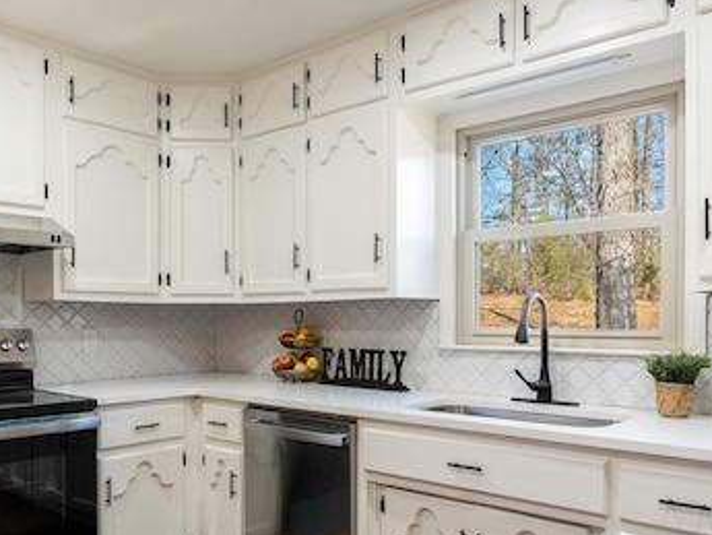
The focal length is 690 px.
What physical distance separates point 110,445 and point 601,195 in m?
2.17

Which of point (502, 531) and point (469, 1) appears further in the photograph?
point (469, 1)

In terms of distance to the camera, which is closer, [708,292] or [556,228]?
[708,292]

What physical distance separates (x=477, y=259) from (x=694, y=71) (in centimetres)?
112

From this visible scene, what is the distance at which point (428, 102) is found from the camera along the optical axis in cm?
281

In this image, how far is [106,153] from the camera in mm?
3149

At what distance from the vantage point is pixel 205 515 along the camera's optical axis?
300 cm

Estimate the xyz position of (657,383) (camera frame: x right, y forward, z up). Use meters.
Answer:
(0.96, 2.26, -0.38)

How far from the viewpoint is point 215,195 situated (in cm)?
344

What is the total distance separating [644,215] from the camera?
2.59 meters

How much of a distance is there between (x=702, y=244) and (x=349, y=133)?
1462 mm

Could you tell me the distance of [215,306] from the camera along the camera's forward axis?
13.0ft

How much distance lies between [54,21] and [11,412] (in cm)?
157

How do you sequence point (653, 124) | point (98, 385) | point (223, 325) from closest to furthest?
1. point (653, 124)
2. point (98, 385)
3. point (223, 325)

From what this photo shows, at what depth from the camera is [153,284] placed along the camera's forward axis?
328 centimetres

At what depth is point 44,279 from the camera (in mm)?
2946

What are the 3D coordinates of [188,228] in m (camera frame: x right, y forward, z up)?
(-0.83, 3.39, 0.19)

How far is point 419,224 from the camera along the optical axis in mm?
2946

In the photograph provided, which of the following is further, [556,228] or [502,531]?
[556,228]

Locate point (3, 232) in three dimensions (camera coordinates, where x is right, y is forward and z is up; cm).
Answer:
(-134, 255, 13)

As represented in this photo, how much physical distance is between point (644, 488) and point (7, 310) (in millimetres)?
2630

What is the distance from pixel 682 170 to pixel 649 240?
0.26 metres

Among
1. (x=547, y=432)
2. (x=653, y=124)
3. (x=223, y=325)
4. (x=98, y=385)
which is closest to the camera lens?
(x=547, y=432)
